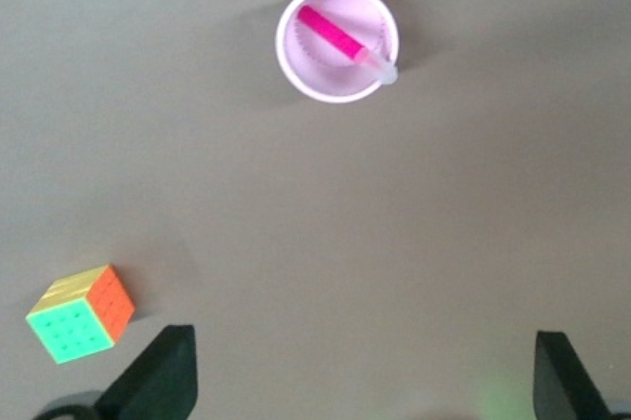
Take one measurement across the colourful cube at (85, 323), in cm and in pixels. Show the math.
Physical span ≈ 8.2 cm
Edge pixels: (63, 279), (99, 351)
Apparent span = sqrt((99 - 63)^2 + (351 - 279)^2) = 80 px
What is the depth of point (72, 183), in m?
0.552
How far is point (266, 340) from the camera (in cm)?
63.3
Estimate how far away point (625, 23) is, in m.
0.542
